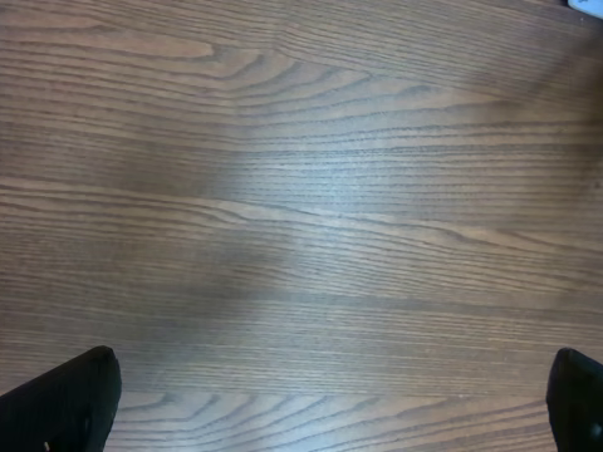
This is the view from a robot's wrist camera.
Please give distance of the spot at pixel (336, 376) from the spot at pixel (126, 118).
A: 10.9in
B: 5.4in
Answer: A
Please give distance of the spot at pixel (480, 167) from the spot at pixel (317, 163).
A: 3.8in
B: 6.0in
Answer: B
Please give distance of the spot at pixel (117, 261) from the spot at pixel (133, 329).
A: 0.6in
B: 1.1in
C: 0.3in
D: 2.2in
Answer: D
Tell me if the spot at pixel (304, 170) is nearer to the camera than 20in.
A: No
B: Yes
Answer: B
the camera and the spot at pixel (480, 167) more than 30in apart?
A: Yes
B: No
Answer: B
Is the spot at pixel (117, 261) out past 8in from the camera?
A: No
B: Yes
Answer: B
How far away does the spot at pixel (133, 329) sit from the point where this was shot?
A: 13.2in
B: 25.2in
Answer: A
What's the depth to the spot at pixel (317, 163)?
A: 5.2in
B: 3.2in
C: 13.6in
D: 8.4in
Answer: C
